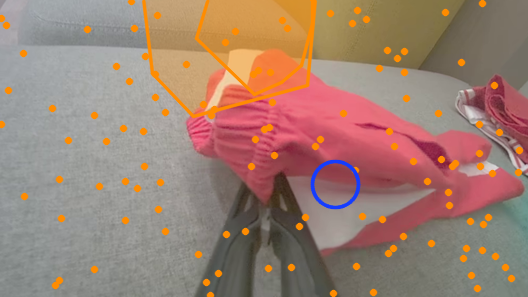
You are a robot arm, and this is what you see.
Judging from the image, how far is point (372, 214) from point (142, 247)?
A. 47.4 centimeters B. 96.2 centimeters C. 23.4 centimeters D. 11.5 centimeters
D.
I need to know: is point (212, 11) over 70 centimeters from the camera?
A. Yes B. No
B.
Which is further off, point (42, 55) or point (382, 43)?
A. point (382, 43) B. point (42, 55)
A.
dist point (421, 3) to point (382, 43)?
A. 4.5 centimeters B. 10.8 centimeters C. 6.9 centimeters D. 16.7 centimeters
B.
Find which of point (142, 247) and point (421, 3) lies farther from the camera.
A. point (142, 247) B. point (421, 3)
B.
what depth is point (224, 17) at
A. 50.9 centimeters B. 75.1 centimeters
A.
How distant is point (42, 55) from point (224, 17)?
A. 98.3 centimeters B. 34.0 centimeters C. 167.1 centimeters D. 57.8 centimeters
B.
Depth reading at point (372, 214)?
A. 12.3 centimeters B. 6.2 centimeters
A.
